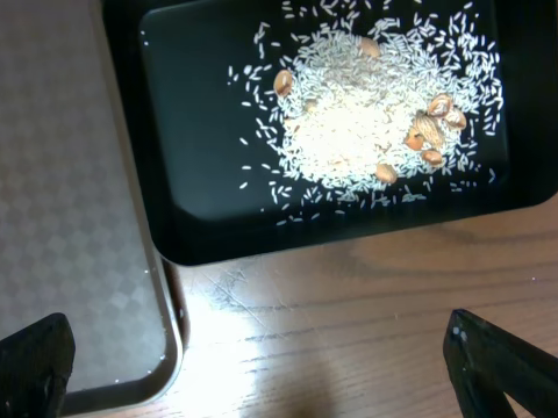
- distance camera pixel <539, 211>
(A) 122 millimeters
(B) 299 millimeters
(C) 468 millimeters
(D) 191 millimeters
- B
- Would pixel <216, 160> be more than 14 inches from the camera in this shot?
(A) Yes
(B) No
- B
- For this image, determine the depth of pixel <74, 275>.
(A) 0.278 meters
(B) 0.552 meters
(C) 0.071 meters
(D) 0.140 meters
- A
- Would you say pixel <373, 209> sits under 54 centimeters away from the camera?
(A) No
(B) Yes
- B
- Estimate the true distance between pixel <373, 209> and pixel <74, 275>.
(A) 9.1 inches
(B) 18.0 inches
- A
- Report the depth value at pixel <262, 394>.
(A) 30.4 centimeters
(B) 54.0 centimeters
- A
